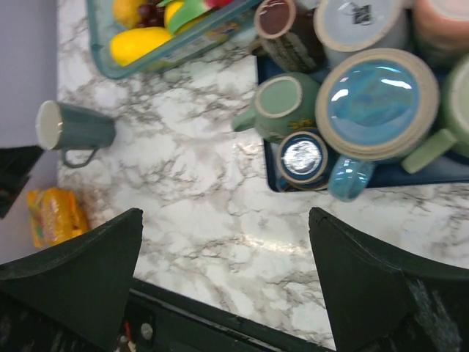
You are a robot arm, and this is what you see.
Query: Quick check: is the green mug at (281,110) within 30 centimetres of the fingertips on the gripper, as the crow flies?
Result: Yes
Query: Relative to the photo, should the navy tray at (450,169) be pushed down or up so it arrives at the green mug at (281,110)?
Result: Up
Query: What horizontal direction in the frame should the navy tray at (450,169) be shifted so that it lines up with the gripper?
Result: Left
